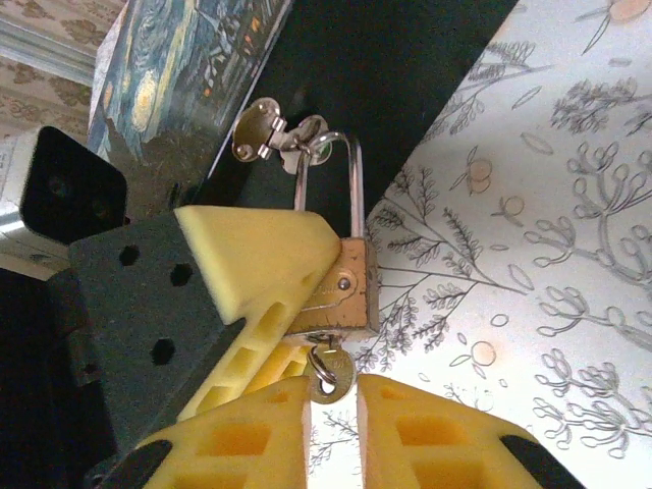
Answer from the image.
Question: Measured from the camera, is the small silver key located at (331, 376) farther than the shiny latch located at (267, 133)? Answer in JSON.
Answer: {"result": false}

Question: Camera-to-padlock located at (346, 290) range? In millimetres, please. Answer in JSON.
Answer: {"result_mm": 104}

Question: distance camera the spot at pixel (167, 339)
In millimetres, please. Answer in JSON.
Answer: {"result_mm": 87}

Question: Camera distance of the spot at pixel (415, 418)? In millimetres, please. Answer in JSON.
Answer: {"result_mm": 72}

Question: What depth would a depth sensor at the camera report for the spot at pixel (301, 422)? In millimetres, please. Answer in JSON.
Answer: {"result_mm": 71}

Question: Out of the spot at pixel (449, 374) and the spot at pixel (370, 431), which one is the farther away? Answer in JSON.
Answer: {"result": "spot at pixel (449, 374)"}

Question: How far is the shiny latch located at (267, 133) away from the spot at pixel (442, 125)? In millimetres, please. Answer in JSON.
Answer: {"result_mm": 82}

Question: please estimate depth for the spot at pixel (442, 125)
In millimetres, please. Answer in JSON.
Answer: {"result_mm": 169}

